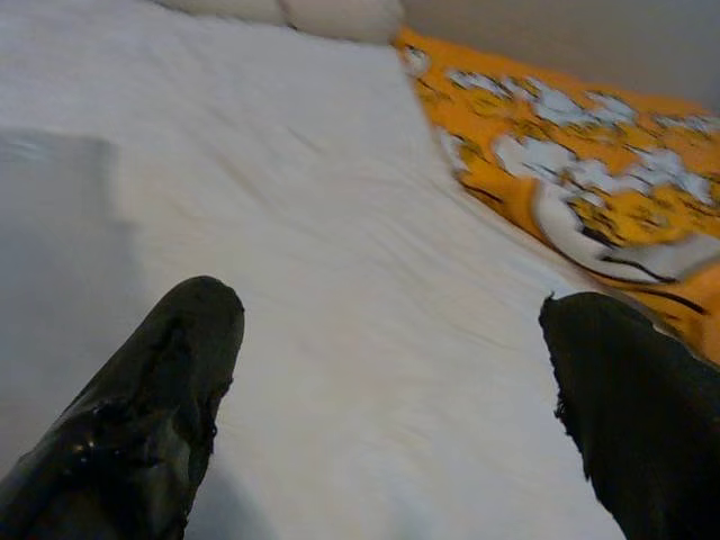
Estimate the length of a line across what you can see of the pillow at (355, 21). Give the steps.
Real size ≈ 24.1 cm
Edges: (288, 21), (401, 21)
Apparent size = 401 − 288 = 113 px
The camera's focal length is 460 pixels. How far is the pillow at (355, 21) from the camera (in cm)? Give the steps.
Depth = focal length × real size / apparent size = 460 × 24.1 / 113 = 98.1 cm
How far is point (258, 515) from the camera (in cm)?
25.8
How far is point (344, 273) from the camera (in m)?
0.422
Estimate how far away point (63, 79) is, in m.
0.572
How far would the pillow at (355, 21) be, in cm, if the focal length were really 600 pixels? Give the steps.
Depth = focal length × real size / apparent size = 600 × 24.1 / 113 = 128.0 cm
